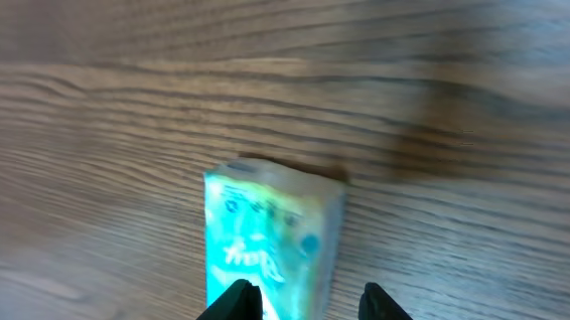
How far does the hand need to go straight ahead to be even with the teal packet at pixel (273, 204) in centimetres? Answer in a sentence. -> The axial distance from the jaws to the teal packet at pixel (273, 204) is 3.0cm.
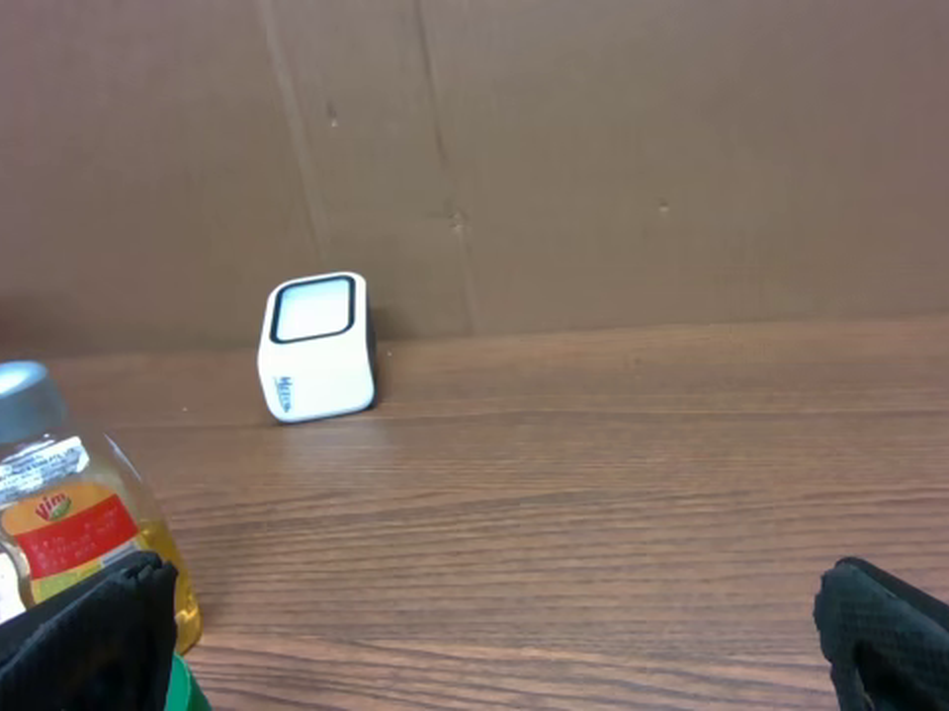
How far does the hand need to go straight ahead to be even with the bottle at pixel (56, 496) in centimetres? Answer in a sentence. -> The axial distance from the jaws to the bottle at pixel (56, 496) is 15.0cm.
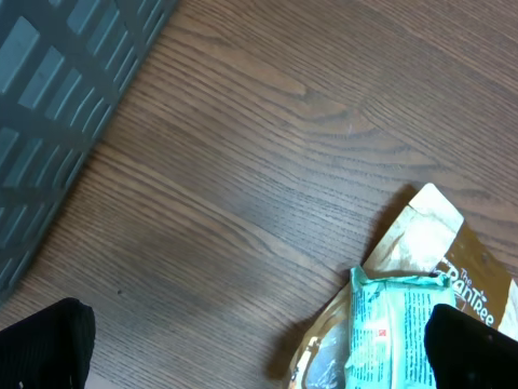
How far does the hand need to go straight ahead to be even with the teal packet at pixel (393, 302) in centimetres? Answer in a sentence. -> The axial distance from the jaws to the teal packet at pixel (393, 302) is 12.1cm.
